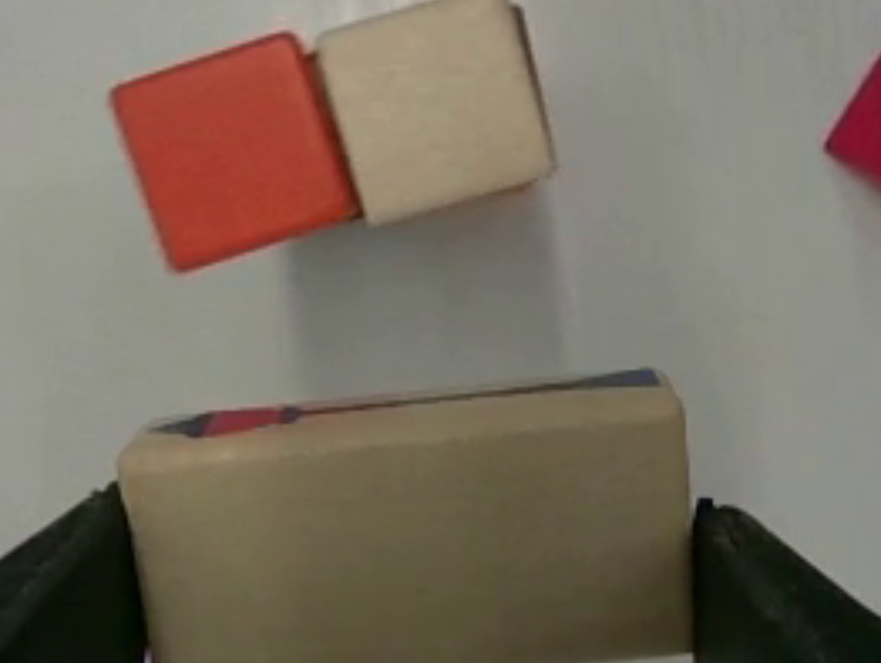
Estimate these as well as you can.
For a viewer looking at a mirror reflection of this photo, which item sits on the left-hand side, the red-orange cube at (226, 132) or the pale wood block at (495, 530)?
The pale wood block
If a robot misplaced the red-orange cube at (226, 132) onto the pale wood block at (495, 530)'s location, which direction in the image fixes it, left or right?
Left
